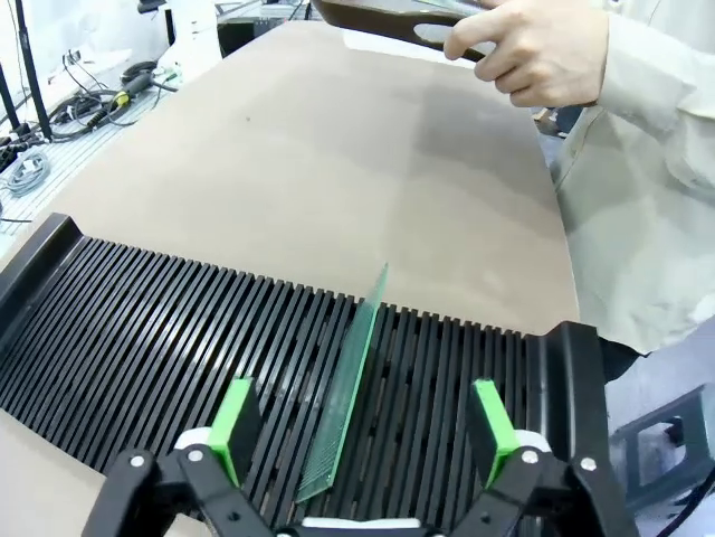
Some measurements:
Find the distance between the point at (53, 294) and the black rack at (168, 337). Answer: 5.1 in
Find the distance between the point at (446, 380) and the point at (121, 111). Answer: 39.7 in
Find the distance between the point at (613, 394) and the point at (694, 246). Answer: 43.6 in
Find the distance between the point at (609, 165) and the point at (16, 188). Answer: 40.4 in
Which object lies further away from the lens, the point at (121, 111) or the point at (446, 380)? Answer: the point at (121, 111)
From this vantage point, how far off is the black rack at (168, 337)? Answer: 10.4 in
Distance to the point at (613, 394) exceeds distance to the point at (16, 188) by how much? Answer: 21.7 in
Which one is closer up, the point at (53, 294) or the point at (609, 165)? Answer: the point at (53, 294)
